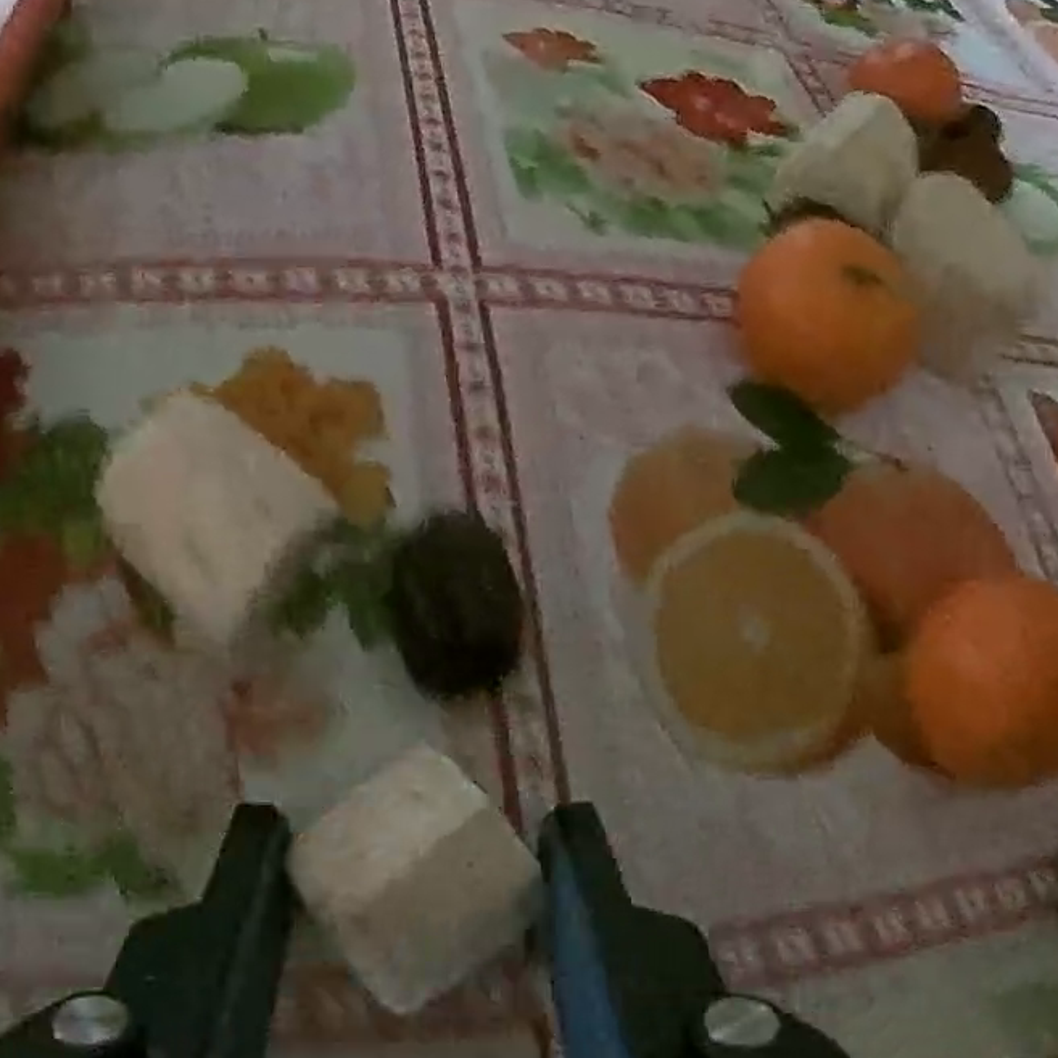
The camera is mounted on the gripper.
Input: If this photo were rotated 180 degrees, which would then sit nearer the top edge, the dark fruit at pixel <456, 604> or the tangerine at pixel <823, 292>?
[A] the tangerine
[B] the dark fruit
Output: B
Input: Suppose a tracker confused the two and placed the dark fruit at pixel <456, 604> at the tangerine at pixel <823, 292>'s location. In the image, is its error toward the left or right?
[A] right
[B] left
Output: A
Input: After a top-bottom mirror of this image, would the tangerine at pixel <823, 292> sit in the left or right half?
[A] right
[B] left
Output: A
